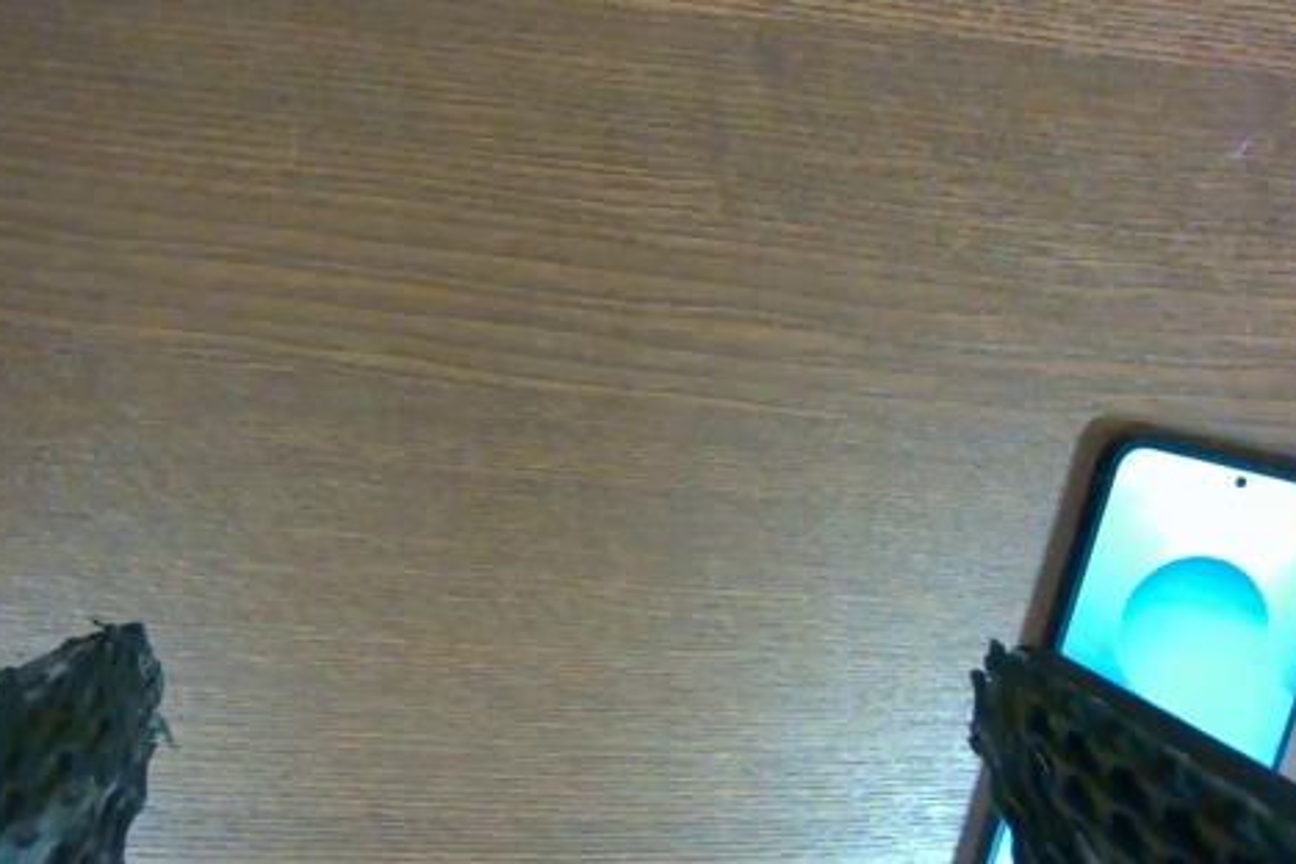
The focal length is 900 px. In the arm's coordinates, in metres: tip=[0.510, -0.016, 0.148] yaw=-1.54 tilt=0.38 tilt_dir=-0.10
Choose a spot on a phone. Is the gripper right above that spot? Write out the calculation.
Phone: at (1219, 535)
Spot straight below the gripper: (551, 445)
Gap right in the image ≈ 0.191 m
Gap up in the image ≈ -0.026 m
Image right, in the arm's axes = (cos(yaw), sin(yaw)) = (cos(-1.54), sin(-1.54)) = (0.031, -1.000)
Image up, in the arm's axes = (-sin(yaw), cos(yaw)) = (1.000, 0.031)
Move = gap right × image right + gap up × image up = 0.191 × (0.031, -1.000) + (-0.026) × (1.000, 0.031) = (-0.020, -0.192) m
Target = tip + move = (0.510, -0.016) + (-0.020, -0.192) = (0.490, -0.208) m
Length of the move = √((-0.020)² + (-0.192)²) = 0.193 m
Lined up (within 0.02 m)? 0.193 ≥ 0.02, so no
